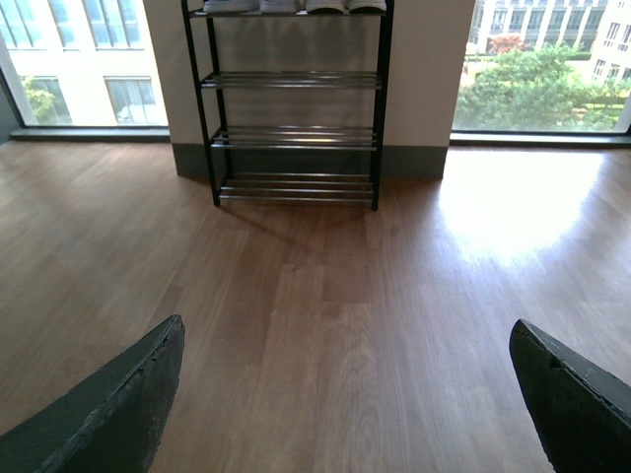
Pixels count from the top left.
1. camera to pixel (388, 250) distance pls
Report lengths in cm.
102 cm
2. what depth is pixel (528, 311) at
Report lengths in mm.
836 mm
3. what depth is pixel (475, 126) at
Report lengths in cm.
158 cm
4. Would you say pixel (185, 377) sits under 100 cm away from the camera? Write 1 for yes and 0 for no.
1
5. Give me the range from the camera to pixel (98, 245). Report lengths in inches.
41 in
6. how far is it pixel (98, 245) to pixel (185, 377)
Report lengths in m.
0.54 m
